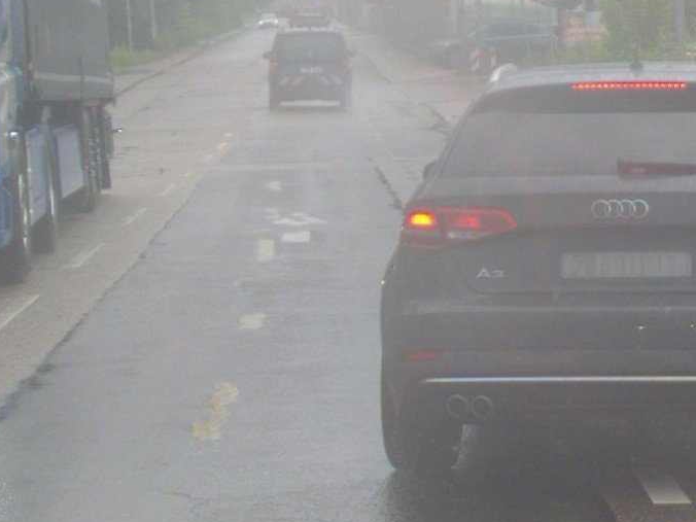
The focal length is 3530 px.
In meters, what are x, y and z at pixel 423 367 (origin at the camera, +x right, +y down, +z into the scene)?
(0.24, 0.34, 11.46)

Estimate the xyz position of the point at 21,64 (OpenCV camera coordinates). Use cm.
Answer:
(-210, -126, 2286)

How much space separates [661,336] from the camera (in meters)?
11.1

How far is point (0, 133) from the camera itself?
22817 millimetres

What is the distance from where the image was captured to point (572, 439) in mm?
11303

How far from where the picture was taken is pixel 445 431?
11508mm

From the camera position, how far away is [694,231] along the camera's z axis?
36.8ft

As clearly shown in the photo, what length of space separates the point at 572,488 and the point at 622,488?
0.52ft

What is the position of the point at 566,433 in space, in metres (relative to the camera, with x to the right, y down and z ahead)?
(0.71, 0.56, 11.45)

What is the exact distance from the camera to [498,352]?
1132 cm

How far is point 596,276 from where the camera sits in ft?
37.6

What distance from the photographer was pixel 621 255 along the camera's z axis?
11.4 metres

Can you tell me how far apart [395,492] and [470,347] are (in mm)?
524

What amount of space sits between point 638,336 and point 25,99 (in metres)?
11.9

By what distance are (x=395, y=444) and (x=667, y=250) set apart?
1.08 m

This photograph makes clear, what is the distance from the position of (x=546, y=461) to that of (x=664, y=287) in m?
0.68

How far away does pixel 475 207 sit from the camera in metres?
11.4

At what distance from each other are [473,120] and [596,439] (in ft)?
3.57
